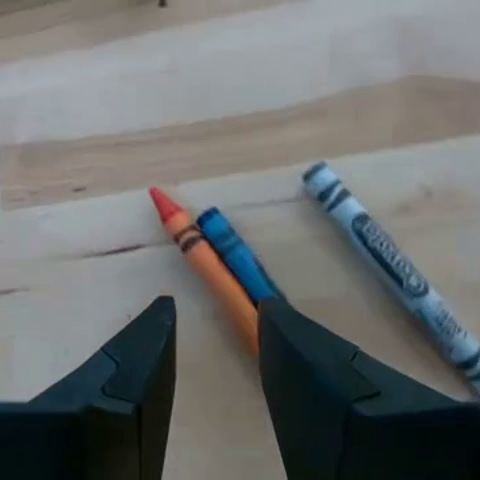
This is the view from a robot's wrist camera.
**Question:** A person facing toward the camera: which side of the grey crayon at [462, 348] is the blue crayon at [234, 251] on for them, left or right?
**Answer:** right

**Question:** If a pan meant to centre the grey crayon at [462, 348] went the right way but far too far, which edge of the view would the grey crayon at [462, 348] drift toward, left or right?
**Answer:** left

